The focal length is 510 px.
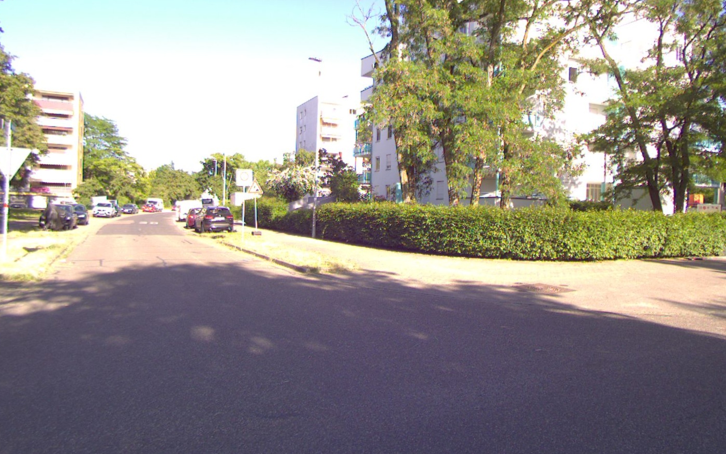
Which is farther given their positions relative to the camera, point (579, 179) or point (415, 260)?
point (579, 179)

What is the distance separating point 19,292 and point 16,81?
35.3m

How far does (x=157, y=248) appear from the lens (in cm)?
1705

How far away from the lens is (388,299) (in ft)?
29.2

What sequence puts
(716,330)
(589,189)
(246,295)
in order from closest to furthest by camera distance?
(716,330) → (246,295) → (589,189)

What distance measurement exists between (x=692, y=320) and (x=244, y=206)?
111 feet

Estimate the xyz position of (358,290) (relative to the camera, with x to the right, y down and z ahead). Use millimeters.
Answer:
(-100, 1159, 9726)

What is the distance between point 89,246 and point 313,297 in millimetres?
12097

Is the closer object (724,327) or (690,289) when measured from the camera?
(724,327)

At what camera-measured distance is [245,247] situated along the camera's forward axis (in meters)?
18.8

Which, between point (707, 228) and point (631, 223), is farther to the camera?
point (707, 228)

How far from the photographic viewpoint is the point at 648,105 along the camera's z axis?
895 inches

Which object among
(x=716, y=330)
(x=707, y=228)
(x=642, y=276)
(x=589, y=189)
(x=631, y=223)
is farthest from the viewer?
(x=589, y=189)

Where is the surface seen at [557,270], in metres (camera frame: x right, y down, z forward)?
(5.00, 1.07, 13.38)

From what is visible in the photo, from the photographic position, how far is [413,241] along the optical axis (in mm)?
17854

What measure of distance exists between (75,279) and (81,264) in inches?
98.3

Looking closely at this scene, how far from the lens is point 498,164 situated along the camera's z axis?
21210 millimetres

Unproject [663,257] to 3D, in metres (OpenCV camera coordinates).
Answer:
(9.58, 0.91, 16.67)

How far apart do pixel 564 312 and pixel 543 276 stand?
13.1ft

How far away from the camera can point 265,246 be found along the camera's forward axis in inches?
708

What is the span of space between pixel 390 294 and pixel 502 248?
867cm

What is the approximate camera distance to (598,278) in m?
12.3

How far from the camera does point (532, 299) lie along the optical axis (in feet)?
31.7
